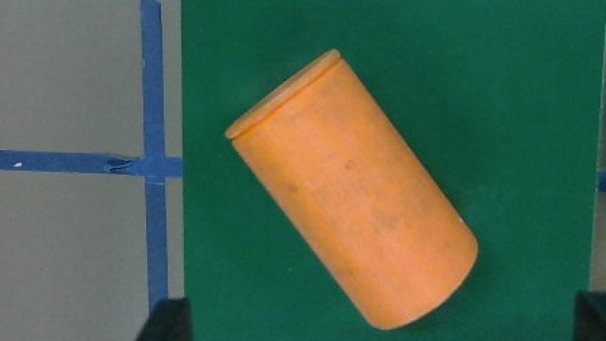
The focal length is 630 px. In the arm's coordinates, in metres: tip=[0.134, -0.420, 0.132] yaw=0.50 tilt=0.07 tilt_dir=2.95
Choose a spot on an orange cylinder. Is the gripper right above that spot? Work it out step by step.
Orange cylinder: at (357, 192)
Spot straight below the gripper: (377, 266)
Gap right in the picture ≈ -0.005 m
Gap up in the picture ≈ 0.023 m
Picture right, in the arm's axes = (cos(yaw), sin(yaw)) = (cos(0.50), sin(0.50)) = (0.878, 0.479)
Picture up, in the arm's axes = (-sin(yaw), cos(yaw)) = (-0.479, 0.878)
Move = gap right · picture right + gap up · picture up = -0.005 · (0.878, 0.479) + 0.023 · (-0.479, 0.878) = (-0.015, 0.018) m
Goal = tip + move = (0.134, -0.420) + (-0.015, 0.018) = (0.119, -0.402) m
Length of the move = √((-0.015)² + 0.018²) = 0.023 m
Lined up (within 0.02 m)? 0.023 ≥ 0.02, so no
